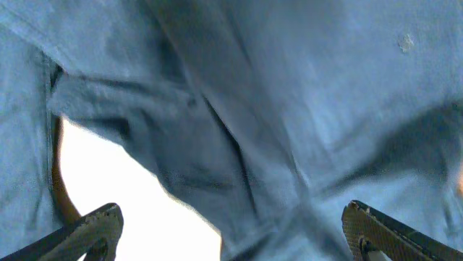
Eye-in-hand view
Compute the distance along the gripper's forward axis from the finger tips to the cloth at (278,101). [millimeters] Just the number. 167
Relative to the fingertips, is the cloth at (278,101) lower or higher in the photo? higher
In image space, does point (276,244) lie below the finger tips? yes
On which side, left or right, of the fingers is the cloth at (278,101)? right
